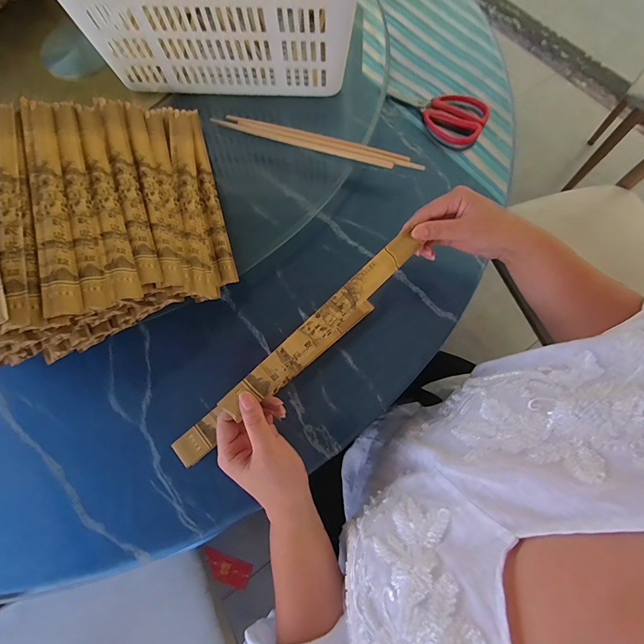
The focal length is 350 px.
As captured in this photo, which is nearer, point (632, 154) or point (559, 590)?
point (559, 590)

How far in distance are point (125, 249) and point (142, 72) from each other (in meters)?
0.31

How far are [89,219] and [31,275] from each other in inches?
2.94

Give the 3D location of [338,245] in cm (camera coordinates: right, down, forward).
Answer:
(2.2, -10.0, 46.2)

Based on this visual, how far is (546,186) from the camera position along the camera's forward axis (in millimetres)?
1507

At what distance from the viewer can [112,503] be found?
1.220 ft

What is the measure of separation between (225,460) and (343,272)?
257 millimetres

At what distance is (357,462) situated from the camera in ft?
1.71

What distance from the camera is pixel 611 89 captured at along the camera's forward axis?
161.2cm

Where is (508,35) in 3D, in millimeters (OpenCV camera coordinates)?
(952, -1464, 1793)

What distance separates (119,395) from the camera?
16.00 inches

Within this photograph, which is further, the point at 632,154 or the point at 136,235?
the point at 632,154

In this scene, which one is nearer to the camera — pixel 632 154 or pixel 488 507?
pixel 488 507

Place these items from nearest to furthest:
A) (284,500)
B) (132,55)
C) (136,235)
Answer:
(284,500) → (136,235) → (132,55)

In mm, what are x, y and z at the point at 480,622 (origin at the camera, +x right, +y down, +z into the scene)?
(86, 163, 190)

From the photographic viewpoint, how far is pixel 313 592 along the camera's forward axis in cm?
32.2

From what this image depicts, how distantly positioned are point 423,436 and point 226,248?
30.1cm

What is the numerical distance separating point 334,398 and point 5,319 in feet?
1.01

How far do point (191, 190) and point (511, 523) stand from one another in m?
0.44

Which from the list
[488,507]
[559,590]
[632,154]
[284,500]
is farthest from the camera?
[632,154]

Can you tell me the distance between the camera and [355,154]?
45.9cm

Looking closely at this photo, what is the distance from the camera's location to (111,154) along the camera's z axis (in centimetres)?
38.9

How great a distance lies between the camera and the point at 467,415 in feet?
1.03
